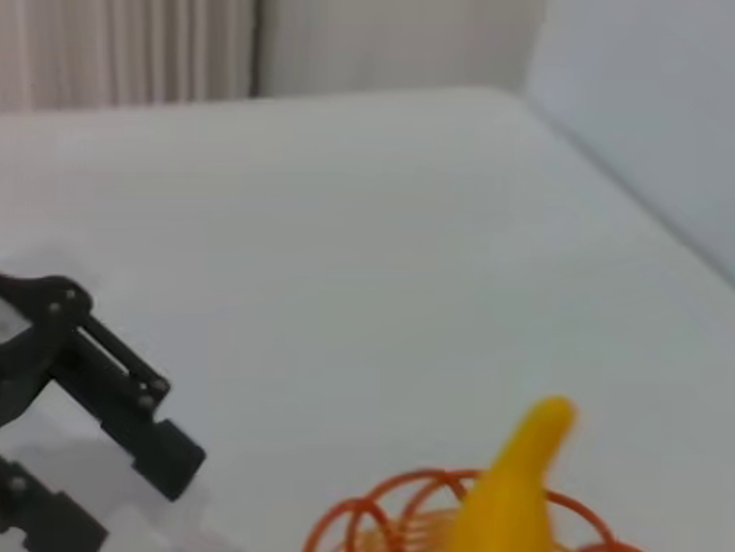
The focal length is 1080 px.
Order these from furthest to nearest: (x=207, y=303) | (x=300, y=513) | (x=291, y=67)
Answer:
(x=291, y=67) > (x=207, y=303) > (x=300, y=513)

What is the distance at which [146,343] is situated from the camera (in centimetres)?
45.5

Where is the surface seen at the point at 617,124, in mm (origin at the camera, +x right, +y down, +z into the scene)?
(147, -89, 651)

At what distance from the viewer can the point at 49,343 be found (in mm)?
297

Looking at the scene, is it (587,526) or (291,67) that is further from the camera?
(291,67)

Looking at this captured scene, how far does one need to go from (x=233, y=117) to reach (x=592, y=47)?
8.66 inches

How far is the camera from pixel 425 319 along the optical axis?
0.49m

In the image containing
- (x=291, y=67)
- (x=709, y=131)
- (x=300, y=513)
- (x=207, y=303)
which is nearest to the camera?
(x=300, y=513)

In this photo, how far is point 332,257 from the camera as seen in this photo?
527 mm

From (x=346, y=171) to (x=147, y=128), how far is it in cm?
11.6

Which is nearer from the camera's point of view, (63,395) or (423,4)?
(63,395)

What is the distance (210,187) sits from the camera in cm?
56.9

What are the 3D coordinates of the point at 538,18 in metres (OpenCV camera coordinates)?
(0.115, -0.173, 0.750)

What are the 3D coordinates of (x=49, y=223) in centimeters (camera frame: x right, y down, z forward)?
(-15.3, -2.5, 52.2)

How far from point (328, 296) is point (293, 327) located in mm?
30

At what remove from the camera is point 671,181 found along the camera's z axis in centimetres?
60.8

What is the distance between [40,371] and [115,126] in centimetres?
33.7

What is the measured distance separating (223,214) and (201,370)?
125 mm

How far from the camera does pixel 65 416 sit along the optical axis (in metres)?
0.41

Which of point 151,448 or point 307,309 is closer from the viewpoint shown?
point 151,448

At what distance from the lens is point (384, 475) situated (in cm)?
40.6

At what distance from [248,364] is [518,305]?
13.6 cm

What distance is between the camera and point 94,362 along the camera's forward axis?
32.4 centimetres
